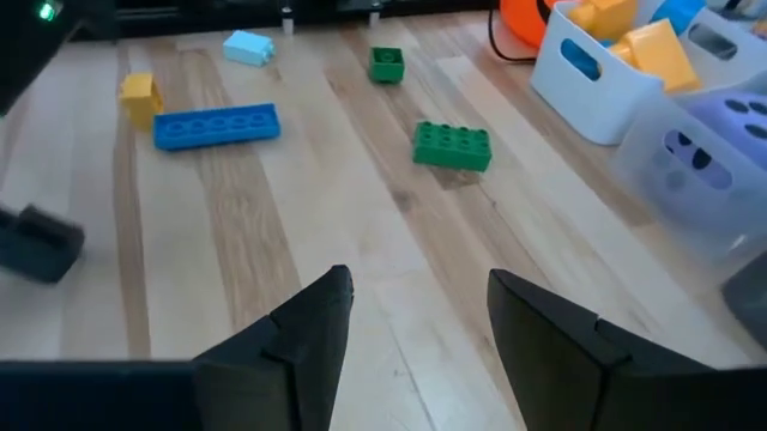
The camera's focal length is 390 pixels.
- If the long blue brick @ (195, 129) started tipping sideways toward the small yellow block @ (597, 19), which side of the long blue brick @ (195, 129), right or left as the camera sees it, would need a brace?
- right
- If the picture were mirrored top-to-bottom, would the small yellow block @ (597, 19) then sit nearer the bottom edge than the green block @ (451, 147)?
- yes
- If the robot pushed the green block @ (451, 147) sideways toward the long blue brick @ (195, 129), would it push to the left or right, as seen by the camera?
- left
- Taking the top-left corner as the origin, which would have the minimum y pixel coordinate, the long blue brick @ (195, 129) or the small yellow block @ (597, 19)?
- the small yellow block
- Suppose I flip the picture like a mirror. Where does the green block @ (451, 147) land relative to the small yellow block @ (597, 19): left or right?
- right
